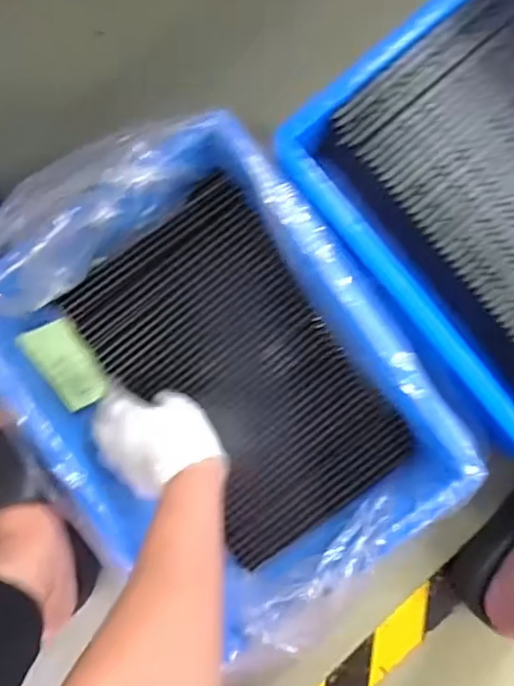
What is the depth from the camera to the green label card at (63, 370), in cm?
57.6
